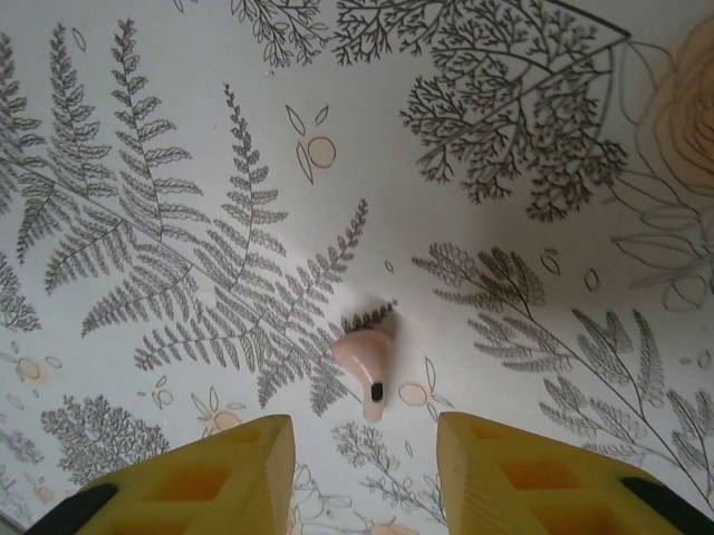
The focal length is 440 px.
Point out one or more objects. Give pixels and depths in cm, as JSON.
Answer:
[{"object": "earbud", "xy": [367, 362], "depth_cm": 11.6}]

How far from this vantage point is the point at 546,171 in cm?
9.7

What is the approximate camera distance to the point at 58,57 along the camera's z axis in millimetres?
112

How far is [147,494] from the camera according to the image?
0.061m

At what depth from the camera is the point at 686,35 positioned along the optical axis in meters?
0.082

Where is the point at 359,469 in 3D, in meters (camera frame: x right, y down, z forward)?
(0.000, 0.068, 0.145)

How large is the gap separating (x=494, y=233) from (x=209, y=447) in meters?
0.077

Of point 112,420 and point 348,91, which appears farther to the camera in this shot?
point 112,420

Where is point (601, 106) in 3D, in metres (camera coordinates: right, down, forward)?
(0.050, -0.034, 0.090)

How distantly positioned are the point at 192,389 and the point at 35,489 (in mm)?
117

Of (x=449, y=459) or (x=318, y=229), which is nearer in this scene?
(x=449, y=459)

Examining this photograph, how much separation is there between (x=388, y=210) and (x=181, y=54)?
6.3cm

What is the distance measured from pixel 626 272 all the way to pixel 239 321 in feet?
0.344

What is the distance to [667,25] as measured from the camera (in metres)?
0.082

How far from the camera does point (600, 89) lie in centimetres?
8.9

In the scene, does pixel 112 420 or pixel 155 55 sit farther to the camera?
pixel 112 420

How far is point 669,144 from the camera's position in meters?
0.090

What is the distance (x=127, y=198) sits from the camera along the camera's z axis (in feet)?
0.407
